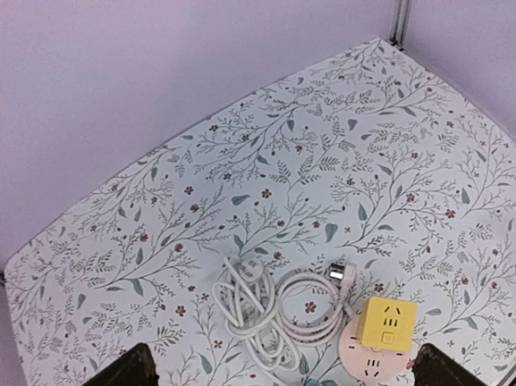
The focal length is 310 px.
find the forward offset of the yellow cube plug at (386, 325) from the fingertips along the approach axis
I need it in inches. 6.7
Could you tell me how far to the left or right the yellow cube plug at (386, 325) is from the fingers, in inches? Use signs: + is right. 4.6
